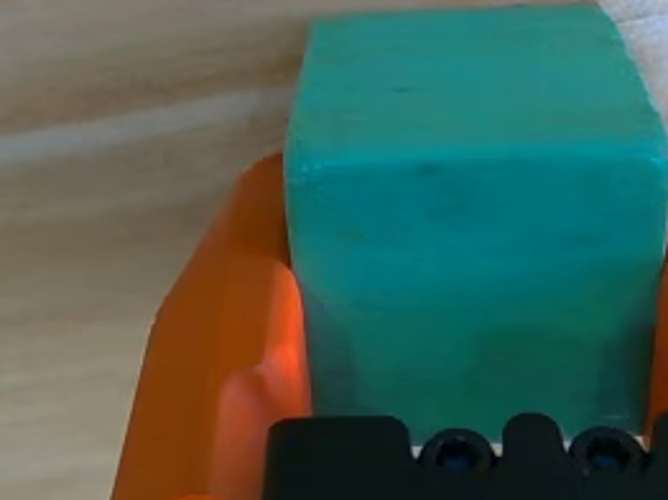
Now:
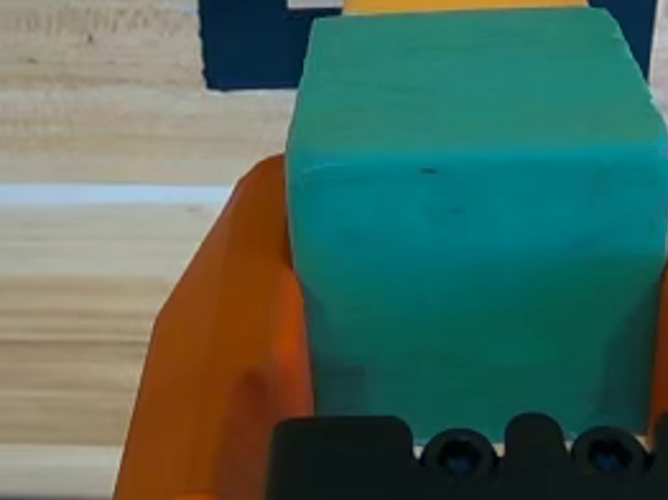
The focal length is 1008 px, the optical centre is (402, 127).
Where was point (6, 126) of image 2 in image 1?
out of view
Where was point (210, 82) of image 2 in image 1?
out of view
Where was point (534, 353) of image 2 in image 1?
moved
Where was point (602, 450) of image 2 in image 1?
on the gripper
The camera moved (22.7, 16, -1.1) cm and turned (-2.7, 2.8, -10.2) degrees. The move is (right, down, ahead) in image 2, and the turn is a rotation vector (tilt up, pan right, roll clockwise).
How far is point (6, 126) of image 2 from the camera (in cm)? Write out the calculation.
In image 1: out of view, so can't triangulate
Estimated depth ≈ 24.3 cm
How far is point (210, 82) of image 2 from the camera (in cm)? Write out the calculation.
In image 1: out of view, so can't triangulate
Estimated depth ≈ 23.4 cm
